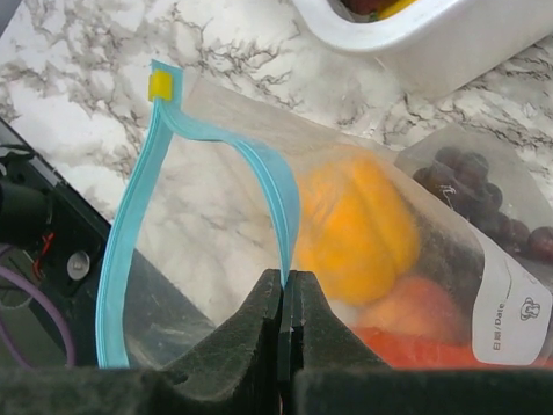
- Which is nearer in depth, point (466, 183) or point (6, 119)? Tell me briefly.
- Point (466, 183), it seems.
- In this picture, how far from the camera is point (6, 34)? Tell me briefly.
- Close to 663 mm.
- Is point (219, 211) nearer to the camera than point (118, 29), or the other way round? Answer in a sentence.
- I'd say point (219, 211).
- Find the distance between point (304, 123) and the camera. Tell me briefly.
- 425 mm or so.
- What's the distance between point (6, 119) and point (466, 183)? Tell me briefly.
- About 552 mm, straight-line.
